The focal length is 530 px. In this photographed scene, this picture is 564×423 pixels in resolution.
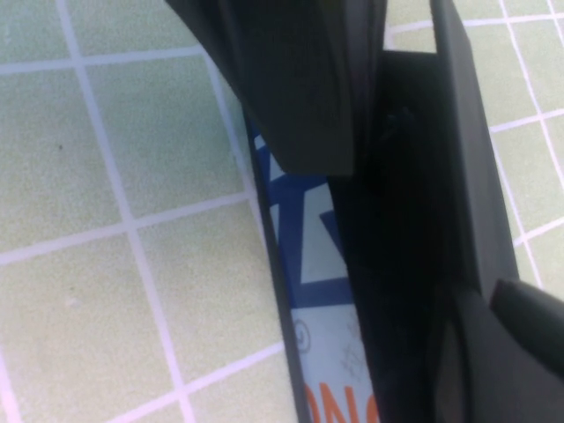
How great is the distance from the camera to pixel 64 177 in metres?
0.141

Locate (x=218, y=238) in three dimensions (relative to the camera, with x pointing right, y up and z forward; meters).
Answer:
(-0.018, -0.005, 0.159)

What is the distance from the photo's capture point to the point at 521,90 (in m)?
0.231

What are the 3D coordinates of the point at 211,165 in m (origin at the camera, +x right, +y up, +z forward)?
(-0.021, 0.017, 0.162)

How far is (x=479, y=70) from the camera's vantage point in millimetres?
220

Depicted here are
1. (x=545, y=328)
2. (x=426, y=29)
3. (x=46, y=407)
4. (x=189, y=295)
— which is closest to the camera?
(x=545, y=328)

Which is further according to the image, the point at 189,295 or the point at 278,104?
the point at 189,295

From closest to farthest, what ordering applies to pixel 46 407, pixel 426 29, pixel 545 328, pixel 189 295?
pixel 545 328, pixel 46 407, pixel 189 295, pixel 426 29

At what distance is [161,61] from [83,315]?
7.7 cm

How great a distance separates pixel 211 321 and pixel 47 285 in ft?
0.146

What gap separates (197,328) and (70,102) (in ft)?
0.233

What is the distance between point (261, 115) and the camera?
103mm

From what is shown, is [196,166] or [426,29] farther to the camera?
[426,29]

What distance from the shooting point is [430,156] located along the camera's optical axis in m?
0.131

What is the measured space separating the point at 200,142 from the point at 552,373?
0.377ft

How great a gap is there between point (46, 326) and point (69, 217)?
0.092ft

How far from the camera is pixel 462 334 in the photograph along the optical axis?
94 mm

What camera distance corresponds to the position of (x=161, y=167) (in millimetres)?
154

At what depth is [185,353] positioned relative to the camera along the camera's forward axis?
0.148 meters

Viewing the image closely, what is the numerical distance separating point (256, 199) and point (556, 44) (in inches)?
7.01

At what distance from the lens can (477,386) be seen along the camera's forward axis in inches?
2.88

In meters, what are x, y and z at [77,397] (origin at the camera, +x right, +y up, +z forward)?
(-0.050, -0.043, 0.133)

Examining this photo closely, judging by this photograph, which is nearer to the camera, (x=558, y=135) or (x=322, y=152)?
(x=322, y=152)
